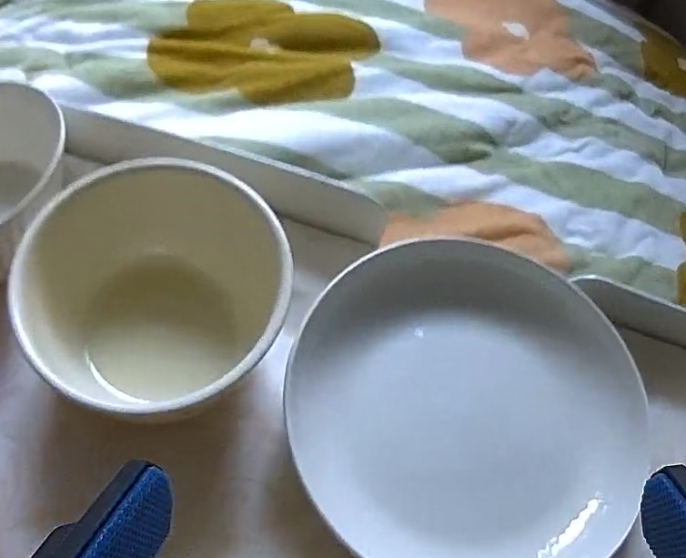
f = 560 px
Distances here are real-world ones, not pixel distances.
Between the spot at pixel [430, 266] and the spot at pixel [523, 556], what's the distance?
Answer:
about 146 mm
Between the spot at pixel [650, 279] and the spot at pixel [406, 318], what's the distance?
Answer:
about 457 mm
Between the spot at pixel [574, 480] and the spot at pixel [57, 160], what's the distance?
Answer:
about 287 mm
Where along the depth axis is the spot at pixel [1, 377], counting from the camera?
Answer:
about 220 mm
